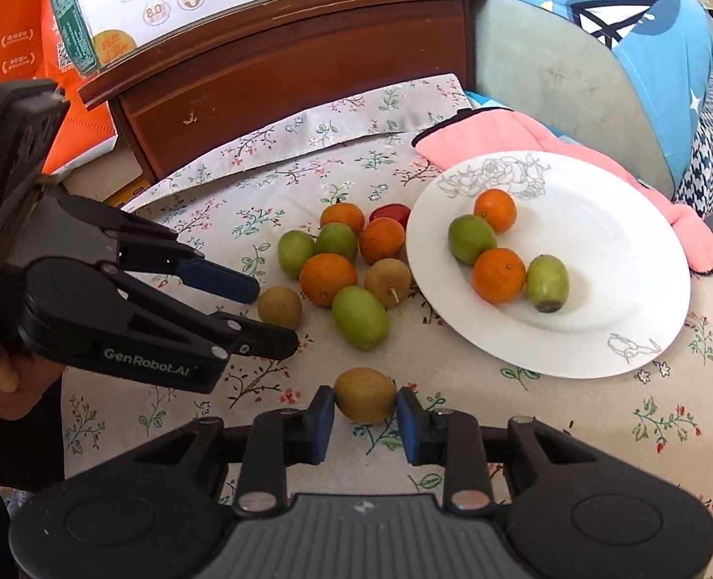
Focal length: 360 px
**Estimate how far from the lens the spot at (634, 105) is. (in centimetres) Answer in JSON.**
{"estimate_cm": 24.6}

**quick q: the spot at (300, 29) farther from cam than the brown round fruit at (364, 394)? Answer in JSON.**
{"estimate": true}

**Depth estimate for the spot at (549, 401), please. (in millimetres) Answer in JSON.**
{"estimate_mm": 159}

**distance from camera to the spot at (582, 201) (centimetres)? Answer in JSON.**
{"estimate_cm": 23.7}

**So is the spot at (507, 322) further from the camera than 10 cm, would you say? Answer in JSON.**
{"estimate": true}

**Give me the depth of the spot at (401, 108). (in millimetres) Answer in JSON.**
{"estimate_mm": 387}

